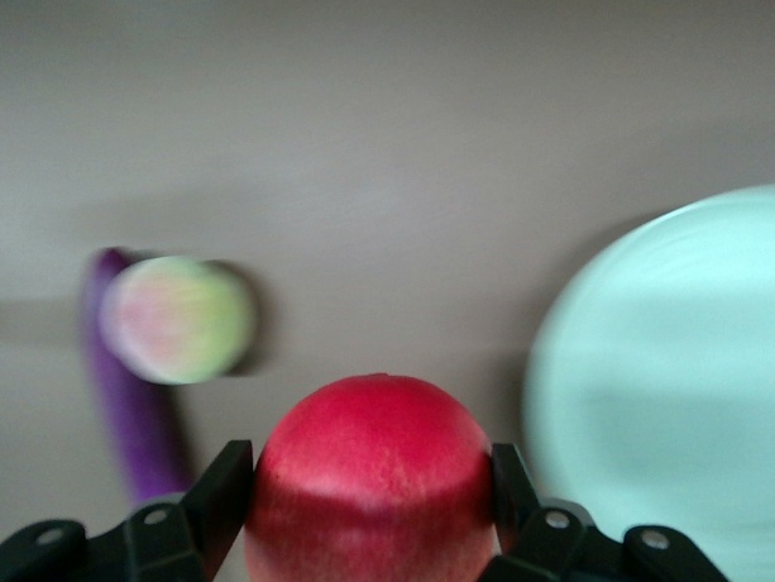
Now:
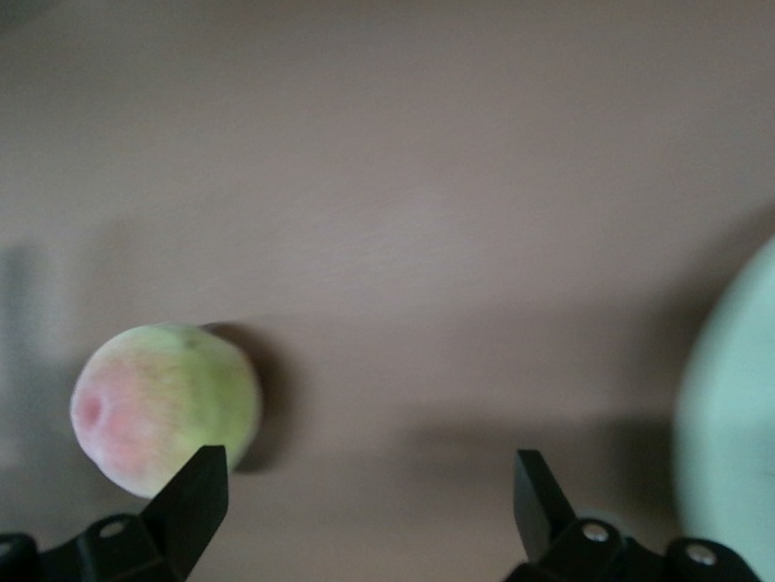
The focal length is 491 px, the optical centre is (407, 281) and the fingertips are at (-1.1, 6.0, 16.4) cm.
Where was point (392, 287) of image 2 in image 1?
[355, 248]
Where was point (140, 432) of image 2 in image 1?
[166, 334]
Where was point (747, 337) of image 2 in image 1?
[580, 306]
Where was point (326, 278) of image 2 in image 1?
[306, 237]
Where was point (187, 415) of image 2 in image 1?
[199, 327]
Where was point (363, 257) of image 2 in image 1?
[335, 224]
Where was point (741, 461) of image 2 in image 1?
[566, 385]
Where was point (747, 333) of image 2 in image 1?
[580, 303]
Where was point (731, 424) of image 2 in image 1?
[563, 360]
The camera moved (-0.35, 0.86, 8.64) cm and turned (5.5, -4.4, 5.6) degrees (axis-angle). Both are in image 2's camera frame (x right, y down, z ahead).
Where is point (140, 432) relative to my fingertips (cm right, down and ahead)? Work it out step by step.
In image 1: (166, 334)
Lens distortion: small
Corrected for the turn = (166, 334) rotated by (-5.5, 4.4, -5.6) degrees = (216, 401)
Shift in x = 216 - 140 = 76 px
Pixels from centre = 216 - 407 = -191 px
Depth = (focal length · move right - pixels from centre · move ahead) / shift = (491 · (-0.35) - (-191) · 8.64) / 76 = (-171.85 - (-1650.24)) / 76 = 1478.39 / 76 = 19.5 cm
Right of the camera = (x - centre x) · depth / focal length = (140 - 407) · 19.5 / 491 = -10.6 cm
Down from the camera = (y - centre y) · depth / focal length = (432 - 281) · 19.5 / 491 = 6.0 cm
Offset = (right, down, depth) - fingertips = (-10.6, 6.0, 19.5) - (-1.1, 6.0, 16.4) = (-9.5, 0.0, 3.1) cm
Would closing now pinch that exact spot? no
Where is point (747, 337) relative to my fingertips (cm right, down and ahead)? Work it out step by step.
In image 1: (580, 306)
Lens distortion: small
Corrected for the turn = (580, 306) rotated by (-5.5, 4.4, -5.6) degrees = (629, 335)
Shift in x = 629 - 747 = -118 px
Pixels from centre = 629 - 407 = 222 px
Depth = (focal length · move right - pixels from centre · move ahead) / shift = (491 · (-0.35) - 222 · 8.64) / (-118) = (-171.85 - 1918.08) / (-118) = -2089.93 / (-118) = 17.7 cm
Right of the camera = (x - centre x) · depth / focal length = (747 - 407) · 17.7 / 491 = 12.3 cm
Down from the camera = (y - centre y) · depth / focal length = (337 - 281) · 17.7 / 491 = 2.0 cm
Offset = (right, down, depth) - fingertips = (12.3, 2.0, 17.7) - (-1.1, 6.0, 16.4) = (13.4, -4.0, 1.3) cm
Would closing now pinch that exact spot? no
